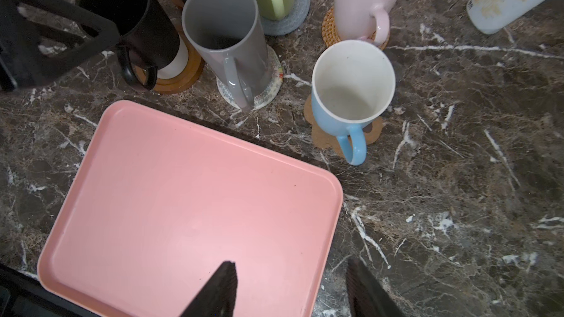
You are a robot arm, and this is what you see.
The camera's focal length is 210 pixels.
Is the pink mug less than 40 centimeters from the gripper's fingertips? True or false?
true
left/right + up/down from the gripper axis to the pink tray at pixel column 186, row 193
15.6 centimeters left, then 10.2 centimeters down
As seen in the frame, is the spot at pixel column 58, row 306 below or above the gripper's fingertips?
below
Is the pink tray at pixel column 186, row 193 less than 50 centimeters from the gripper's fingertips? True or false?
true
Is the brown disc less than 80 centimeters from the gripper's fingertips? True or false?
true
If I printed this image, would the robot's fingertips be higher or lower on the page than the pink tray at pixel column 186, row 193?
lower
